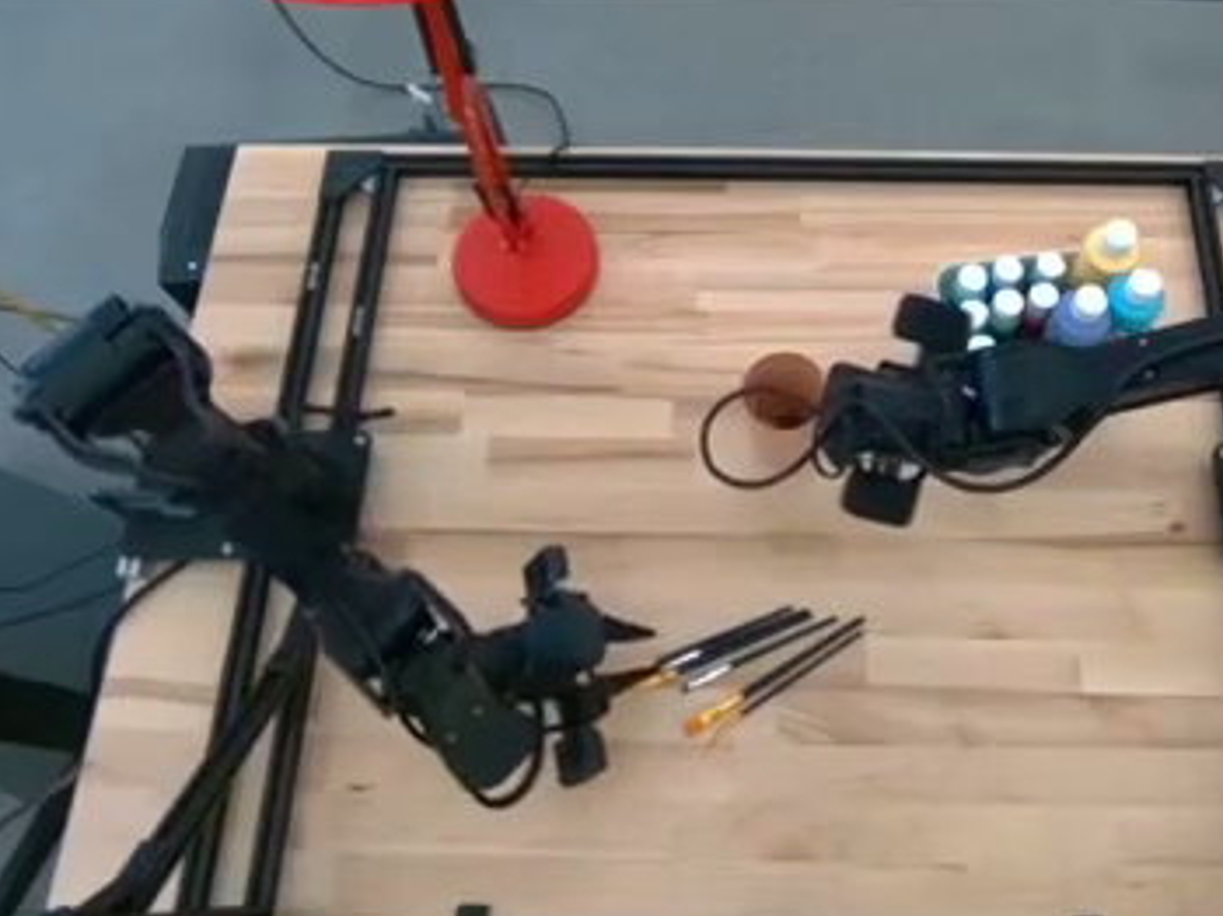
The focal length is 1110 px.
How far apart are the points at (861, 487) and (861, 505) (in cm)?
1.4
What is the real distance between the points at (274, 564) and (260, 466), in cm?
19.3
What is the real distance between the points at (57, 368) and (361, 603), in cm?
23.8
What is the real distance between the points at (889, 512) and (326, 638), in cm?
43.1
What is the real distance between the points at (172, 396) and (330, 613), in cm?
17.7
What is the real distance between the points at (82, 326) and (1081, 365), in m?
0.625
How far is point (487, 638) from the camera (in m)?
0.836
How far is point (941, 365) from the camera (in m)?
0.795
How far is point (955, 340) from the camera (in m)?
0.913
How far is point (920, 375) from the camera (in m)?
0.912
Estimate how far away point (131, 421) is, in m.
0.714
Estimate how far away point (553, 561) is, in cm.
88.8
